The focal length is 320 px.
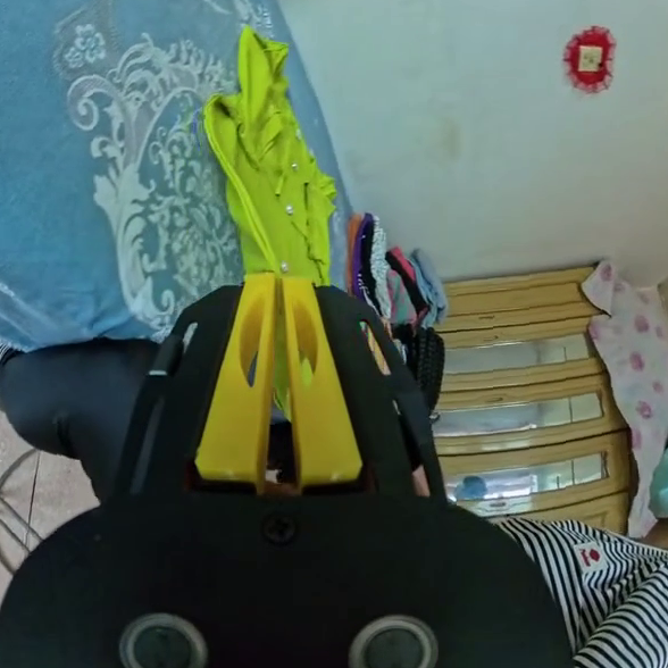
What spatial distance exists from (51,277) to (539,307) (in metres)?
3.267

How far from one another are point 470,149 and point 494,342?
1697 millimetres

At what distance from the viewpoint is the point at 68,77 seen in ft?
0.630

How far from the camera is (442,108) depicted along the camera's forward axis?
1.359 meters

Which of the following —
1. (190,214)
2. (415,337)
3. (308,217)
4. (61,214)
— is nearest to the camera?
(61,214)

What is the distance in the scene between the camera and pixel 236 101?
55.0 centimetres

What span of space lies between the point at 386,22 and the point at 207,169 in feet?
4.015

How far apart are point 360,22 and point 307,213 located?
935 mm

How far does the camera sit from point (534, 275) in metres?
2.770

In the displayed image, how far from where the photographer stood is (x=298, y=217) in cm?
95.6

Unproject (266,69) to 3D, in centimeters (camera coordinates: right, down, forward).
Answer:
(-15.5, -69.2, 64.1)

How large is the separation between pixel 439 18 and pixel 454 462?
2938 millimetres

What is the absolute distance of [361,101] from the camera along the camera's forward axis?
4.404ft

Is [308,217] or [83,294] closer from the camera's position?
[83,294]

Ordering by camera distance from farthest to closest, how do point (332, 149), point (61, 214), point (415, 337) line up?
point (415, 337)
point (332, 149)
point (61, 214)

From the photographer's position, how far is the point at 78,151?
0.764ft

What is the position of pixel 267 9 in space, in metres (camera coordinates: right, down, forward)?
(-0.185, -1.140, 0.733)

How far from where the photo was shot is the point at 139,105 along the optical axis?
310 mm

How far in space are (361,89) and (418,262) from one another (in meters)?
1.513

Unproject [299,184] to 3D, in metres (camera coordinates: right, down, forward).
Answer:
(-0.106, -0.491, 0.972)

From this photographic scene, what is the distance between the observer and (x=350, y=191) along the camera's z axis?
1.947 meters

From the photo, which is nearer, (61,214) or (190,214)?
(61,214)

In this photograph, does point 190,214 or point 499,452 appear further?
point 499,452
